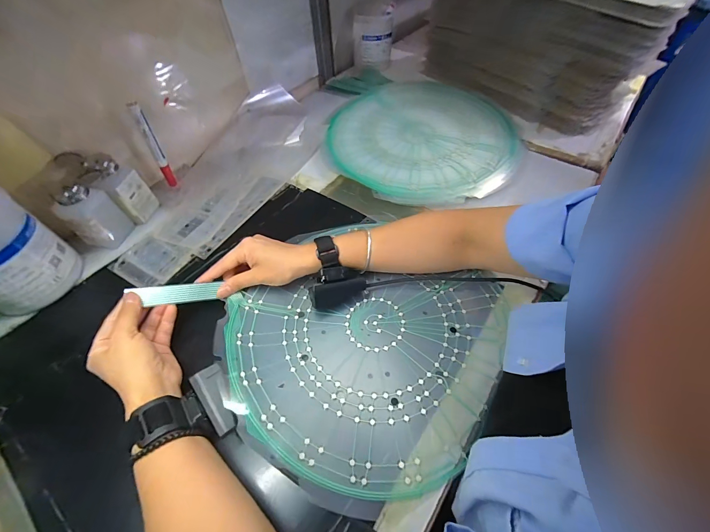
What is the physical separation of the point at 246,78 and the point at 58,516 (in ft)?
2.283

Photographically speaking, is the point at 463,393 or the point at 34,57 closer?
the point at 463,393

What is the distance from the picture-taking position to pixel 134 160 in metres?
0.528

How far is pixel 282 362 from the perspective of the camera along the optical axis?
34.9cm

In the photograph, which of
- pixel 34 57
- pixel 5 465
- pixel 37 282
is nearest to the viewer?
pixel 5 465

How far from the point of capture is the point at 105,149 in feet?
1.688

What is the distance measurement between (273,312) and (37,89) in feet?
1.582

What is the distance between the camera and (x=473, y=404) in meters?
0.325

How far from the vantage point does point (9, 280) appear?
1.200ft

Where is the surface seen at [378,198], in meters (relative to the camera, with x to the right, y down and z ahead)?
(0.039, -0.114, 0.514)

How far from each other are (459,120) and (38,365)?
0.757 metres

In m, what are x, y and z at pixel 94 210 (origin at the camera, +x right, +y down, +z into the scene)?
(-0.375, -0.080, 0.440)

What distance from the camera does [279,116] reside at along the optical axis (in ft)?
2.180

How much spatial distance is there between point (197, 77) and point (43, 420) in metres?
0.563

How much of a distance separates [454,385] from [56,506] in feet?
1.325

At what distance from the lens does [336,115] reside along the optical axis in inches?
25.88

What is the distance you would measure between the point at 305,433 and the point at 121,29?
0.642 meters

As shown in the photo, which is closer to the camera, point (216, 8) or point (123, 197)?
point (123, 197)

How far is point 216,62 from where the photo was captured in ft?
1.838

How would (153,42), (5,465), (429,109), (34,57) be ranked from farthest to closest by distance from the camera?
(429,109), (153,42), (34,57), (5,465)

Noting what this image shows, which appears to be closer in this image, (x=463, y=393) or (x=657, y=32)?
(x=463, y=393)

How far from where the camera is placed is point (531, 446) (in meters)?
0.224

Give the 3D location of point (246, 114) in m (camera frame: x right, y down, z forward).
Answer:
(-0.222, -0.310, 0.626)
